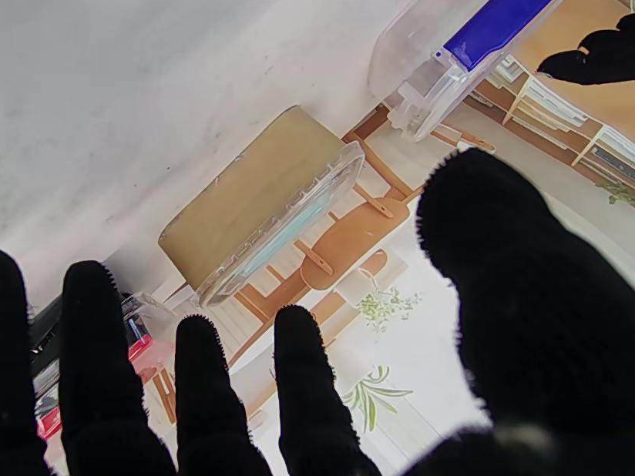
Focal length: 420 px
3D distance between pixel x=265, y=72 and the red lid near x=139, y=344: 6.8 in
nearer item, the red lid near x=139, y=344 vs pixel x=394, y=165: The red lid near x=139, y=344
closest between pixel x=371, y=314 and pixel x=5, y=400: Pixel x=5, y=400
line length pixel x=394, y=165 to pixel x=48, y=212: 21.5 in
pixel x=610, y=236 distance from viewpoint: 24.8 in
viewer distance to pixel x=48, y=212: 6.4 in
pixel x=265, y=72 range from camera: 9.1 in
